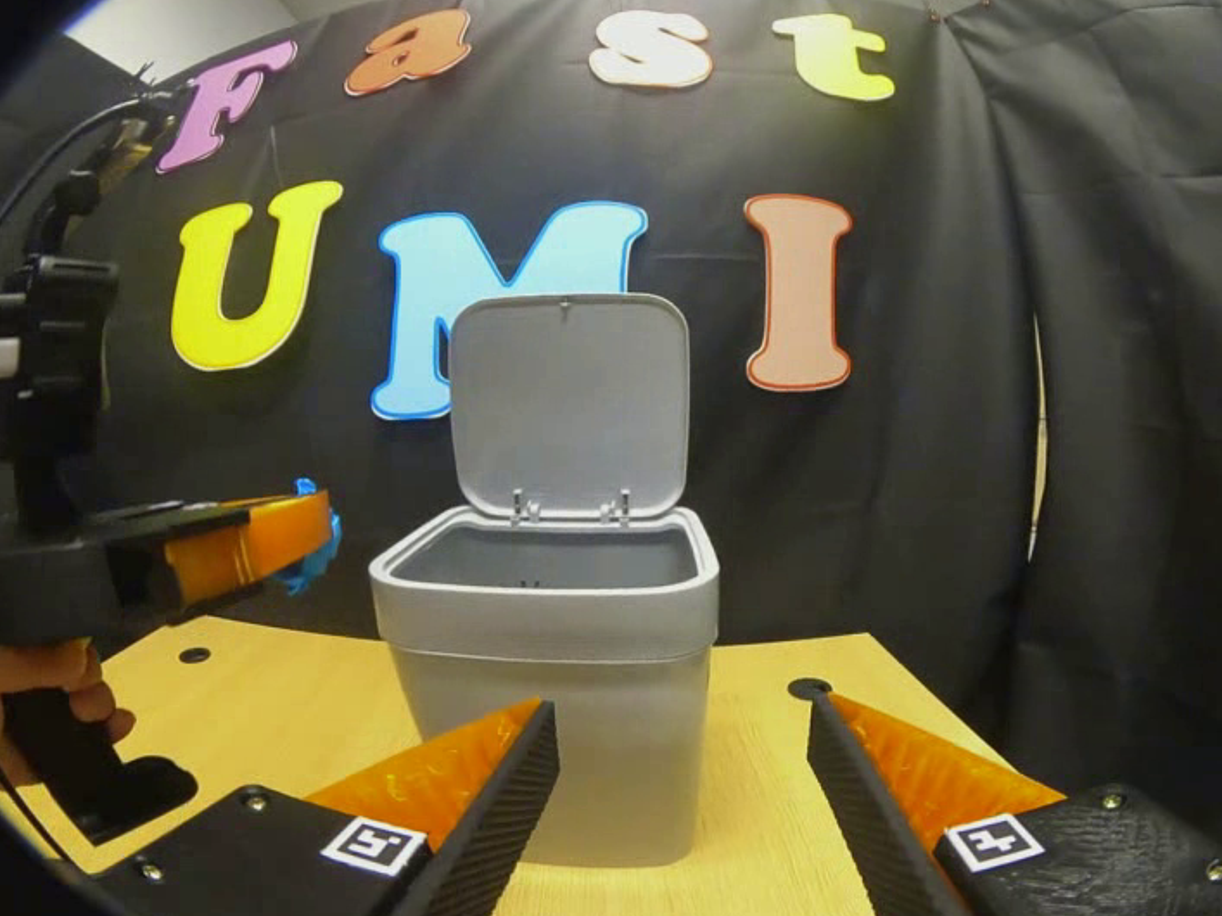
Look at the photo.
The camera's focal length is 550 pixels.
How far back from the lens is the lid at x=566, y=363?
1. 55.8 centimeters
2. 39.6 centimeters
2
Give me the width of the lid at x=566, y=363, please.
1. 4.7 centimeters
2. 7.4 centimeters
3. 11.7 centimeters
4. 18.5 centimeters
4
